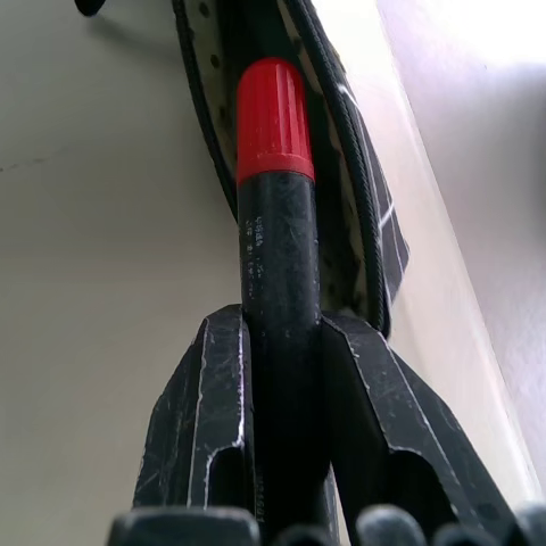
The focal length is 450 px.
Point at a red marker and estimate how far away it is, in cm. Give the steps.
Pixel: (275, 205)
Edge pixels: (243, 299), (319, 296)
Size in pixels = sqrt((319 - 243)^2 + (299 - 296)^2) = 76 px
True size ≈ 1.5 cm
Distance from the camera = focal length * true size / size in pixels = 450 * 1.5 / 76 = 8.9 cm
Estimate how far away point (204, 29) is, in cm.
12.3
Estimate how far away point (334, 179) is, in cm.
10.9
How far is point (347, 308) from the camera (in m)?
0.111
